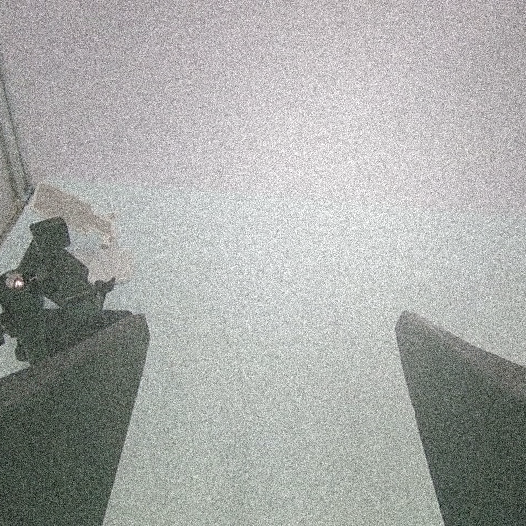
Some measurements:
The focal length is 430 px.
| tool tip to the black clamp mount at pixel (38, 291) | 251 mm |
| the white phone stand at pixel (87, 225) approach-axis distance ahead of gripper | 285 mm |
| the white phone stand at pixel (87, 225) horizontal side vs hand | left |
